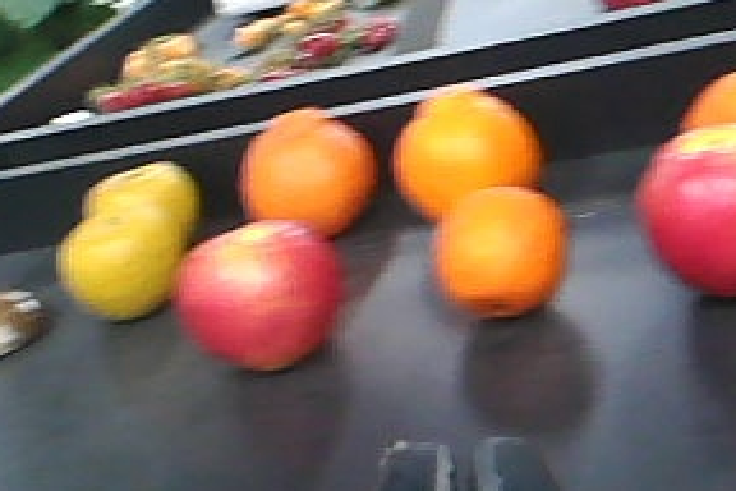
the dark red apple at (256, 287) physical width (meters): 0.10
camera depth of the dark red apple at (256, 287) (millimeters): 739
